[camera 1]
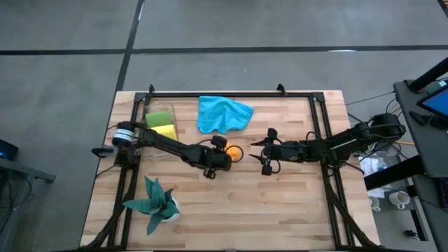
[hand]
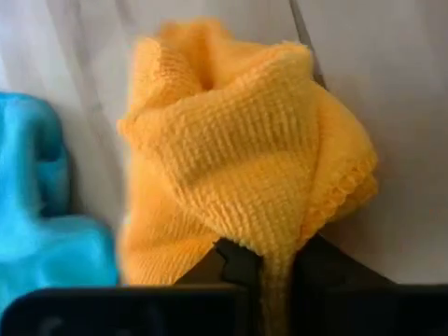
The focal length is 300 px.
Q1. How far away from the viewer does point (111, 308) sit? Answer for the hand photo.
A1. approx. 35 mm

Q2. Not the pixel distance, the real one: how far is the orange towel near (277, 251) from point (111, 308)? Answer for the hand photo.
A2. approx. 48 mm

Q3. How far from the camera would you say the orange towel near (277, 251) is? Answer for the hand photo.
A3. approx. 75 mm

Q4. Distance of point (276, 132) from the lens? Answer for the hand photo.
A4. approx. 84 mm

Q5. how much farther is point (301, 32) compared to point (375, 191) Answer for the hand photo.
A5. approx. 21 mm

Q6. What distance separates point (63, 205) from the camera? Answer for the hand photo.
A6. approx. 205 mm

